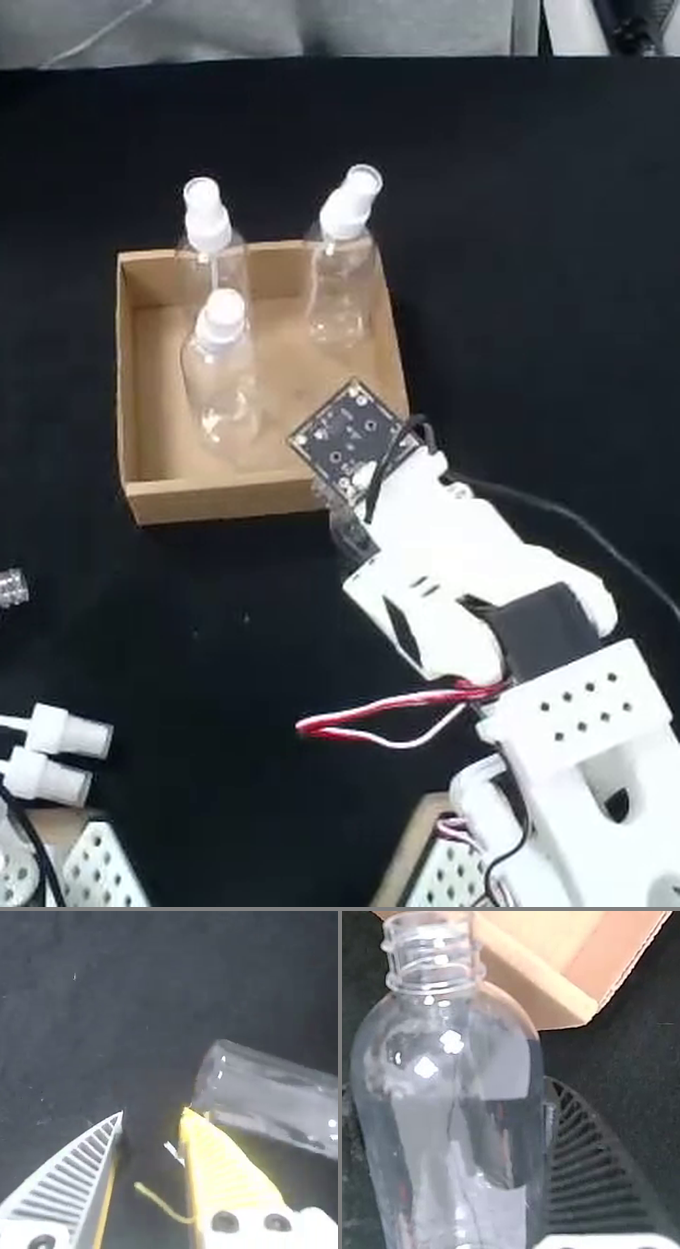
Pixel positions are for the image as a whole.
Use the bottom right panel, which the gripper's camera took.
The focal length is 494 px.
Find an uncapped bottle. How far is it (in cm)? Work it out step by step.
Pixel: (441, 1050)
Edge pixels: (355, 1105), (545, 1105)
Size in the image = 545 - 355 = 190 px
True size ~ 4.4 cm
Depth = focal length * true size / size in the image = 494 * 4.4 / 190 = 11.4 cm
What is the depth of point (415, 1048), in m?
0.11
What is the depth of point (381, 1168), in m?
0.11
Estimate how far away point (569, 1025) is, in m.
0.14
